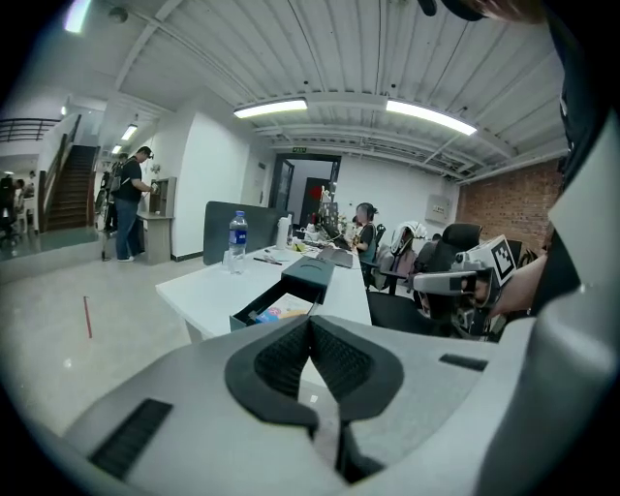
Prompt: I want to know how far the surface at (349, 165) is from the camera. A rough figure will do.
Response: 3.5 metres

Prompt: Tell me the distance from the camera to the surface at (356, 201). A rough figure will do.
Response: 3.7 metres

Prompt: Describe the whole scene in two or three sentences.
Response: This is a wide, round-edged view of an indoor workspace with long ceiling lights, seen from behind a gripper with dark ridged jaws. A white table with several items on it stands in the middle, with office chairs to its right. A few people are in the background, and a staircase rises on the far left.

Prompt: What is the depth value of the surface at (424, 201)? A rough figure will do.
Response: 3.2 metres

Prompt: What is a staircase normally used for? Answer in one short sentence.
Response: It is used for walking between different floors of a building.

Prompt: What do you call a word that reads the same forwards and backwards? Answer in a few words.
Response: A palindrome

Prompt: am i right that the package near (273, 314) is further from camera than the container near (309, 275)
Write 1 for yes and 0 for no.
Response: 0

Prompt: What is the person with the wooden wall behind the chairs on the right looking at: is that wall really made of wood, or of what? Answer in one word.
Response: Brick

